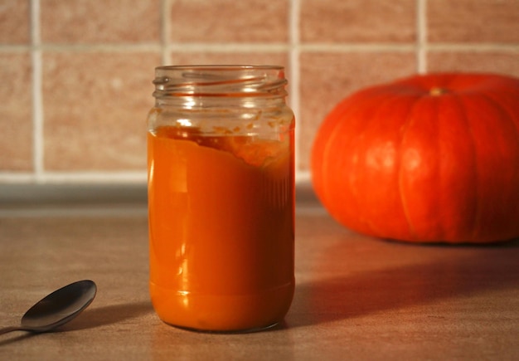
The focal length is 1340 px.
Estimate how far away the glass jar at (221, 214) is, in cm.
66.3
